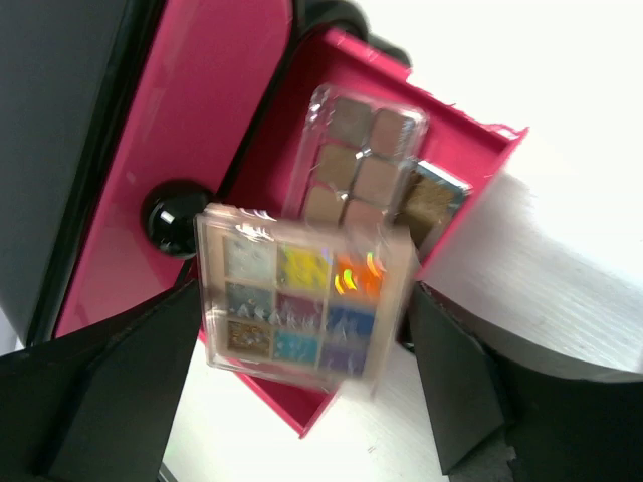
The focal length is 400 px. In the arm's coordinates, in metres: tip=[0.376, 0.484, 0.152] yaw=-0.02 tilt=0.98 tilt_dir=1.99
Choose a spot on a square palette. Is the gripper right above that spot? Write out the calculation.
Square palette: pixel (308, 316)
Where the gripper would land: (305, 290)
Error right in the picture ≈ 0.006 m
Error up in the picture ≈ -0.008 m
Picture right, in the arm's axes = (cos(yaw), sin(yaw)) = (cos(-0.02), sin(-0.02)) = (1.000, -0.020)
Picture up, in the arm's axes = (-sin(yaw), cos(yaw)) = (0.020, 1.000)
Move = error right × picture right + error up × picture up = 0.006 × (1.000, -0.020) + (-0.008) × (0.020, 1.000) = (0.006, -0.008) m
Goal = tip + move = (0.376, 0.484) + (0.006, -0.008) = (0.382, 0.476) m
Length of the move = √(0.006² + (-0.008)²) = 0.010 m
Lined up (within 0.02 m)? 0.010 < 0.02, so yes
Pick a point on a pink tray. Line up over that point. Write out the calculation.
Pink tray: pixel (472, 150)
Where the gripper would land: (305, 290)
Error right in the picture ≈ 0.050 m
Error up in the picture ≈ 0.057 m
Picture right, in the arm's axes = (cos(yaw), sin(yaw)) = (cos(-0.02), sin(-0.02)) = (1.000, -0.020)
Picture up, in the arm's axes = (-sin(yaw), cos(yaw)) = (0.020, 1.000)
Move = error right × picture right + error up × picture up = 0.050 × (1.000, -0.020) + 0.057 × (0.020, 1.000) = (0.051, 0.056) m
Goal = tip + move = (0.376, 0.484) + (0.051, 0.056) = (0.427, 0.540) m
Length of the move = √(0.051² + 0.056²) = 0.076 m
Lined up to begin with (within 0.02 m)? 0.076 ≥ 0.02, so no
